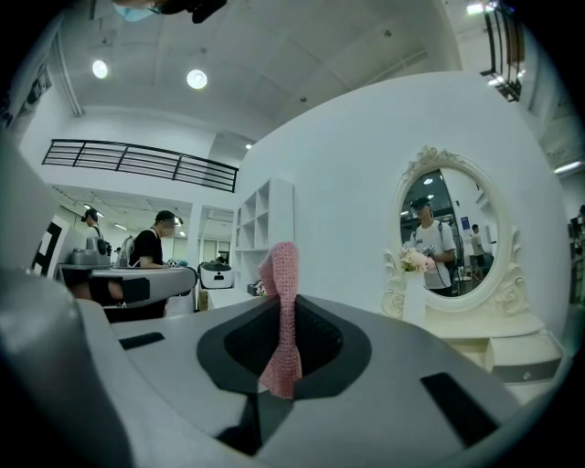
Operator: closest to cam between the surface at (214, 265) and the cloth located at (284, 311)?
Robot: The cloth located at (284, 311).
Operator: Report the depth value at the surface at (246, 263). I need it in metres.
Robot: 1.568 metres.
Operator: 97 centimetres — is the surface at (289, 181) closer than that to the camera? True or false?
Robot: False.
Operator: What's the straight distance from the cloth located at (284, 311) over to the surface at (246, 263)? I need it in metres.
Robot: 1.611 metres.
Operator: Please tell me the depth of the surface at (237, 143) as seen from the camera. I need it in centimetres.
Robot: 368.3 centimetres.
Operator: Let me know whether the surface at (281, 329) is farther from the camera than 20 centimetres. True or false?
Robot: False.
